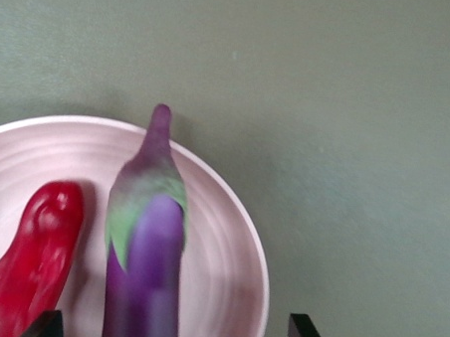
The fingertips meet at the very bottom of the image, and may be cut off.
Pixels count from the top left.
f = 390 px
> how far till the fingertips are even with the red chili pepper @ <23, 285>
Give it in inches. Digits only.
0.6
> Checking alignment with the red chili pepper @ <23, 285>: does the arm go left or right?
left
